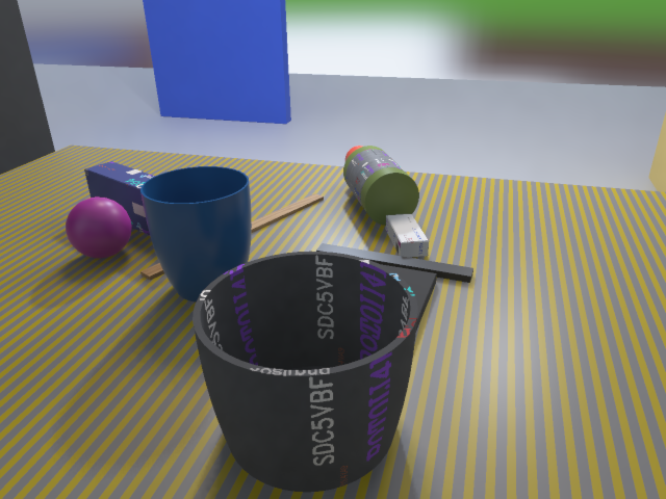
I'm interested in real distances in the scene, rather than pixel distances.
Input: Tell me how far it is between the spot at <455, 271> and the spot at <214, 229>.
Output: 18.6 cm
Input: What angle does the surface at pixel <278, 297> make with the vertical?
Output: 4 degrees
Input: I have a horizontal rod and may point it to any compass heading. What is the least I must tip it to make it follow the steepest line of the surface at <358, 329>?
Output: 83 degrees
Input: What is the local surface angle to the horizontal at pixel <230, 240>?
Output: 86 degrees
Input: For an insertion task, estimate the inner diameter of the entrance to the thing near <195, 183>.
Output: 7.2 cm
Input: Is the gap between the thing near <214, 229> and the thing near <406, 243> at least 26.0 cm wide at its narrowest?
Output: no
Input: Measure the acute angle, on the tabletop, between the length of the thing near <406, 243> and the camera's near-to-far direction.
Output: 7 degrees
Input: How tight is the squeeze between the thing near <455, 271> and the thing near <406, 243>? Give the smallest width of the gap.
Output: 0.6 cm
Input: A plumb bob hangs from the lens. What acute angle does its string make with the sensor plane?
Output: 27 degrees
